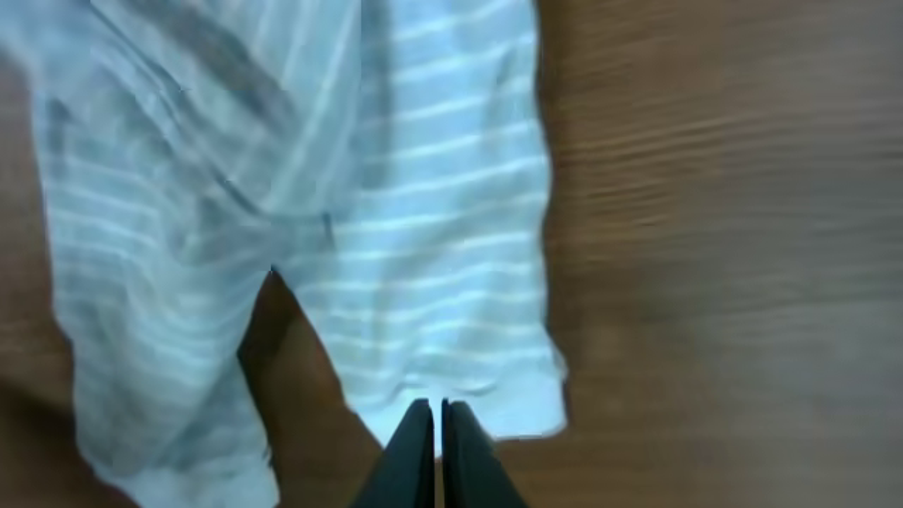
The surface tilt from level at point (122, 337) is 20°.
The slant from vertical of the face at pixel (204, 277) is 71°.
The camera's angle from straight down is 24°.
